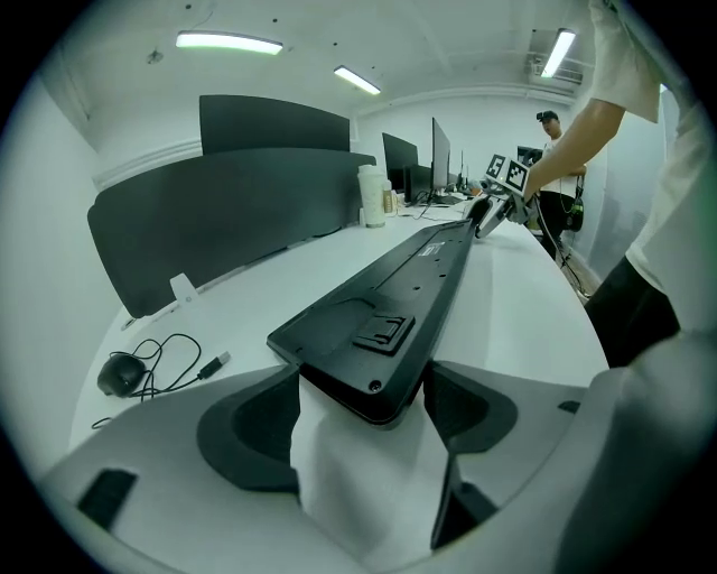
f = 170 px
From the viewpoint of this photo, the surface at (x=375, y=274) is 18.5 centimetres away.
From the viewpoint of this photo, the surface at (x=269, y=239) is 37.2 centimetres away.
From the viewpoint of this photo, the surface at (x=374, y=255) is 33.6 centimetres away.
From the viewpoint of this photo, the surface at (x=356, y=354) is 10.6 centimetres away.
